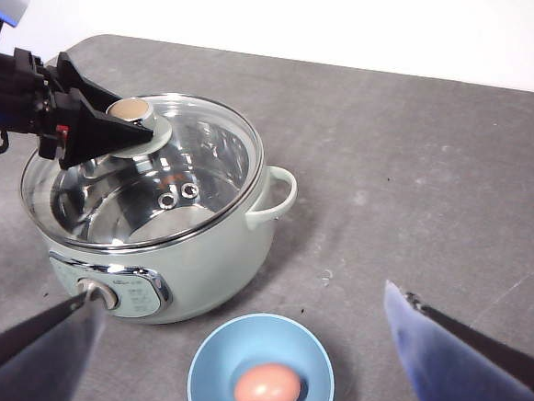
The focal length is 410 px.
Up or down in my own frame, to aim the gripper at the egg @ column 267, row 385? It's down in the gripper's frame.
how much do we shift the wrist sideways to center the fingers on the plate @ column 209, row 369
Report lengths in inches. Estimate: 1.3 in to the left.
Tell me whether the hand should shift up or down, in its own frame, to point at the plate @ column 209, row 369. Move down.
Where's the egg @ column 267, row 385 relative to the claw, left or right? I'd say right.
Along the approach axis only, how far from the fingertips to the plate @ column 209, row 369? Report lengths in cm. Close to 18.1 cm.
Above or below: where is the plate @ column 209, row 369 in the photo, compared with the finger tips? The plate @ column 209, row 369 appears below the finger tips in the photo.
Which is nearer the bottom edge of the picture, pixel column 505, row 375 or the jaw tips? Pixel column 505, row 375 is closer to the bottom edge than the jaw tips.
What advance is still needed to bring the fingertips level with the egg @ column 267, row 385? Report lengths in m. About 0.165 m.
